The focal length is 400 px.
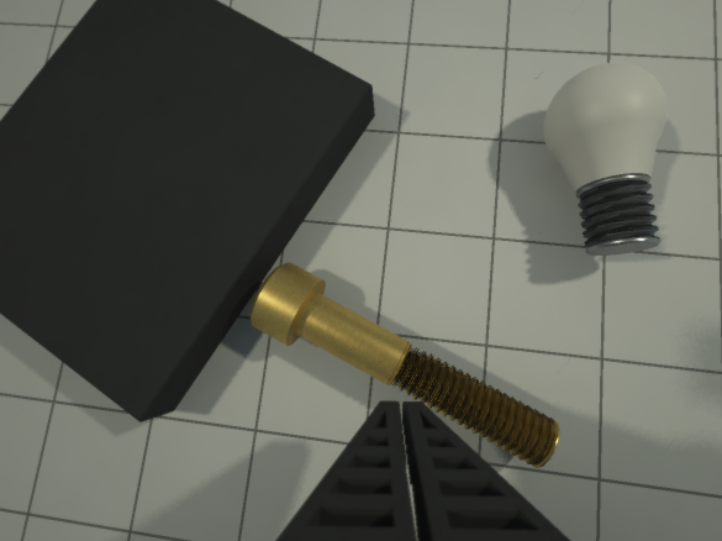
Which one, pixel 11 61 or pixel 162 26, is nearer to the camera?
pixel 162 26

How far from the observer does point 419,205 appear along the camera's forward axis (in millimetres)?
188

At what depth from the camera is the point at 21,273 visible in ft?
0.56

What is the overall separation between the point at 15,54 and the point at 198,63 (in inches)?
4.91

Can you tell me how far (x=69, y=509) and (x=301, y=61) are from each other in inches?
8.74

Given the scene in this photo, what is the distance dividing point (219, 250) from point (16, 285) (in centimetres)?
8.8

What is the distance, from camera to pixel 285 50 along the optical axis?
17.8 centimetres

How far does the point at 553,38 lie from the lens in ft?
0.65

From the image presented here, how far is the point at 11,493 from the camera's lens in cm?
18.2

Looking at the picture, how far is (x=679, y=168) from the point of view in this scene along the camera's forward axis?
0.593ft

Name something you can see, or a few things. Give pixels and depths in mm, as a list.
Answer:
- bulb (610, 152): 148 mm
- box (153, 184): 173 mm
- bolt (391, 357): 153 mm

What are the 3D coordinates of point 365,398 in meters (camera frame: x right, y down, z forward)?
(0.002, 0.056, 0.176)

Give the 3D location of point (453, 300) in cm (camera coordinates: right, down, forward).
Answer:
(4.1, 1.4, 18.0)

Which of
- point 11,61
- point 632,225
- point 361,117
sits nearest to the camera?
point 632,225

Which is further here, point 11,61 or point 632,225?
point 11,61

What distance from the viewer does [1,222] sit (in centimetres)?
17.6

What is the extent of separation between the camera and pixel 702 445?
162 mm

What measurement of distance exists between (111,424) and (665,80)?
0.990 feet
